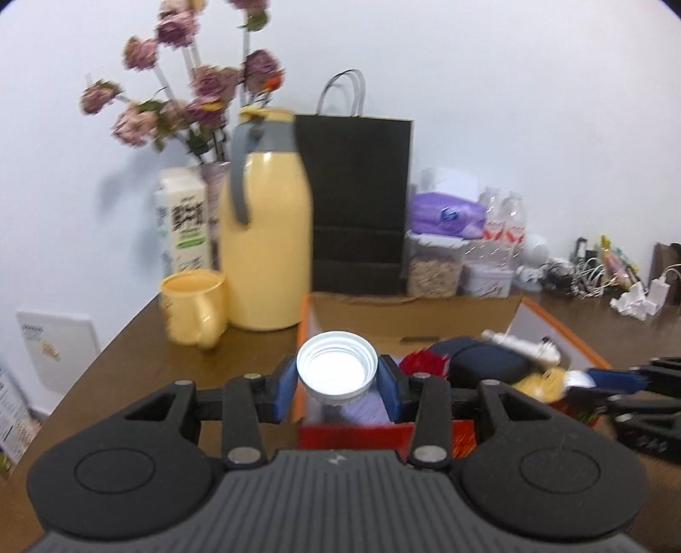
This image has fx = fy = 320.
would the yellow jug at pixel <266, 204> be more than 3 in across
Yes.

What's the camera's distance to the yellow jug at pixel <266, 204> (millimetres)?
Maybe 390 mm.

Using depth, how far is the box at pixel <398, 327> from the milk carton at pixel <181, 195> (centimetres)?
Looks like 39.2 cm.

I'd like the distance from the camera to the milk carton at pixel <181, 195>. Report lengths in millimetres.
It's roughly 451 mm from the lens.

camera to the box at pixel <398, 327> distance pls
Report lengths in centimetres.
Looks like 43.1 cm.

